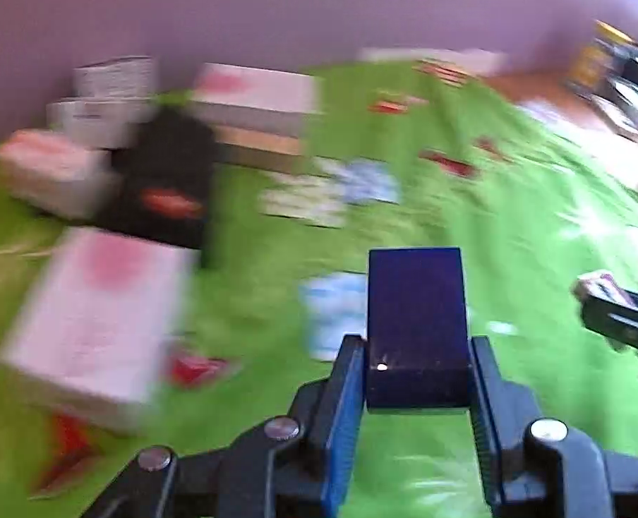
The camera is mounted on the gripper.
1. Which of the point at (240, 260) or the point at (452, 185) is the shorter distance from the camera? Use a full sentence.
In the depth comparison of the point at (240, 260) and the point at (452, 185), the closer one is the point at (240, 260).
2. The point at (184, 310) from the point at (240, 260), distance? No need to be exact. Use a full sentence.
Between the point at (184, 310) and the point at (240, 260), the distance is 5 centimeters.
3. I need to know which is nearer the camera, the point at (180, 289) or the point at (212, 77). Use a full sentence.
Between the point at (180, 289) and the point at (212, 77), the lens is nearest to the point at (180, 289).
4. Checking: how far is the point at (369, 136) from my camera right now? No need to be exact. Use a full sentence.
The point at (369, 136) lies at roughly 35 centimeters from the camera.
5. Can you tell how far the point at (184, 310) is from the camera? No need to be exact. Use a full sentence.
The z-distance from the camera to the point at (184, 310) is 22 centimeters.
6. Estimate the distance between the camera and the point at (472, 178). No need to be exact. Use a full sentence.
Judging by eye, the point at (472, 178) is 34 centimeters from the camera.
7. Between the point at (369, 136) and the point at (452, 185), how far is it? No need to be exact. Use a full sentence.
The point at (369, 136) lies at a distance from the point at (452, 185) of about 8 centimeters.
